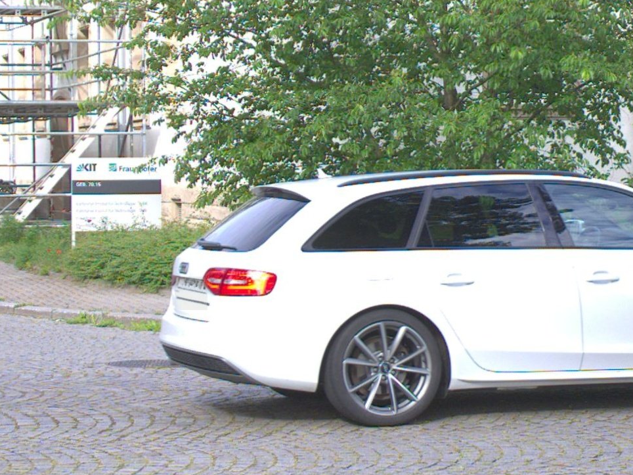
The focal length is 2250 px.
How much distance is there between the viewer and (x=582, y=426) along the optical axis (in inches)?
493

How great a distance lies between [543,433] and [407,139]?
49.8 ft

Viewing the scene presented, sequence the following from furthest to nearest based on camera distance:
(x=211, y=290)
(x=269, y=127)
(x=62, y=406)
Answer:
(x=269, y=127), (x=62, y=406), (x=211, y=290)

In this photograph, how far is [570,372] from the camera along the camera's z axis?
12750mm

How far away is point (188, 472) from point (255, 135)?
15.9m

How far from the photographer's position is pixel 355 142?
28.5m

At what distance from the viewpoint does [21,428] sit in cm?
1253

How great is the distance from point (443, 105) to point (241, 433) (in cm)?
1413

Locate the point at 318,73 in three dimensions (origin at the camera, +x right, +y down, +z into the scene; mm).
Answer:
(30, -1931, 26700)

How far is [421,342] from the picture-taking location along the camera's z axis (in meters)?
12.5

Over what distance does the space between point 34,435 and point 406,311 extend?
7.04ft

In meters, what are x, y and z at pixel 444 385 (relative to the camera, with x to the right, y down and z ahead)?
(0.72, 0.82, 12.60)

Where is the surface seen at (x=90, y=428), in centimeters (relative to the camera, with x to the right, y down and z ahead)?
(-125, 105, 1250)

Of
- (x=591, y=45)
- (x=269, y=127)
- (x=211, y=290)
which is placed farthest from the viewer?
(x=269, y=127)

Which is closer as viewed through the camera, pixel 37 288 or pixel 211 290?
pixel 211 290

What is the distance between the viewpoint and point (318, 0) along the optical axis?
2541 cm

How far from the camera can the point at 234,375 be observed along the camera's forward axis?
12.3 m

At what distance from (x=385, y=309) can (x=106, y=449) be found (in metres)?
1.77

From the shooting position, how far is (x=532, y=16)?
24.8 m

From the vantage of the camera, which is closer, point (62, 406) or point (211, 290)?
point (211, 290)

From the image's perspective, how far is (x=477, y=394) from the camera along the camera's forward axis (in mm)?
12902

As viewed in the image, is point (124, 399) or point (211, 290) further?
point (124, 399)

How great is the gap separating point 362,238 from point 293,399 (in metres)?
0.98
